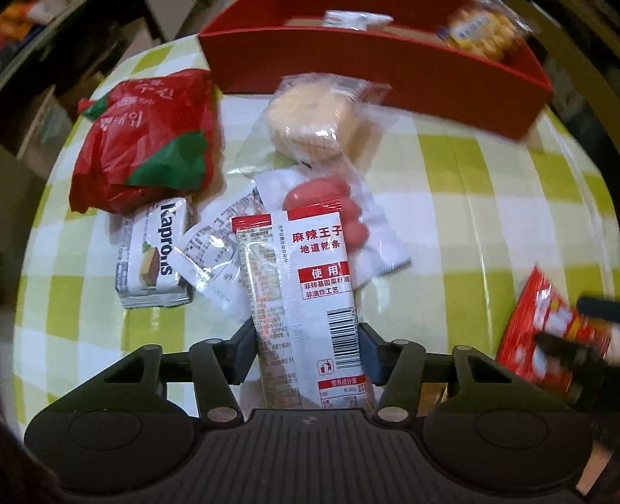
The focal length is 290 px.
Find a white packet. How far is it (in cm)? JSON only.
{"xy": [300, 293], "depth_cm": 14.2}
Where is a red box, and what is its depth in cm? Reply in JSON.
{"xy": [250, 48], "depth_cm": 17.6}
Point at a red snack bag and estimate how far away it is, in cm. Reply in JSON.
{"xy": [145, 151], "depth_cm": 15.7}
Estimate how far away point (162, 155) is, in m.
0.162
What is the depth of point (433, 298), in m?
0.164
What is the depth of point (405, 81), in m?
0.179
